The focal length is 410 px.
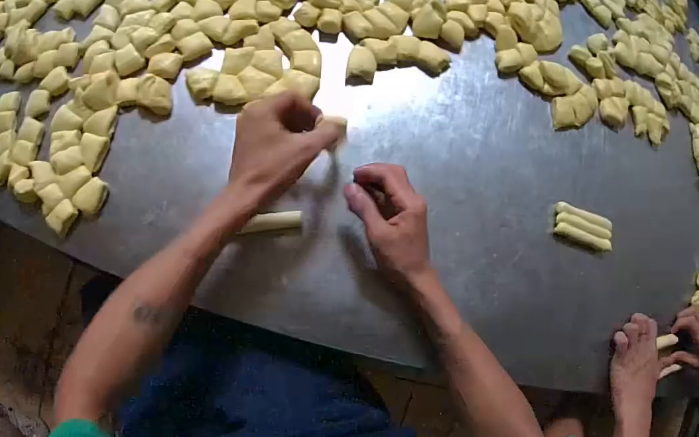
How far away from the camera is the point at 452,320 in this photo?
15.12 inches

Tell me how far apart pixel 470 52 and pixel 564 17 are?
9.19 inches

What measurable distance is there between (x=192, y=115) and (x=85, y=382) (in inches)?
12.56

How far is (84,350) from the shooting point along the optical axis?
0.818 feet

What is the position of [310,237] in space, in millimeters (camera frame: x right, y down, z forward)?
(-42, 20, 441)

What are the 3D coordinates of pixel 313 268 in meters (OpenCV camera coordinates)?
(-0.038, 0.053, 0.433)

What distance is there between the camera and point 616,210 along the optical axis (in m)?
0.493

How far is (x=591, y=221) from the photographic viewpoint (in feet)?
1.518

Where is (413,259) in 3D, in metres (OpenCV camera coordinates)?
(0.060, 0.039, 0.383)

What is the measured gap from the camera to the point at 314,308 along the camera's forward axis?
0.417 metres

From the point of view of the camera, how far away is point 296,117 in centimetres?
36.9

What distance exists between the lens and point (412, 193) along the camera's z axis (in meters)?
0.404

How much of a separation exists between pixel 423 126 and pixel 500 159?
0.107 m

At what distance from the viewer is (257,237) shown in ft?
1.398

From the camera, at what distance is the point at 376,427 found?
0.418m

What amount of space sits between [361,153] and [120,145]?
0.288 meters
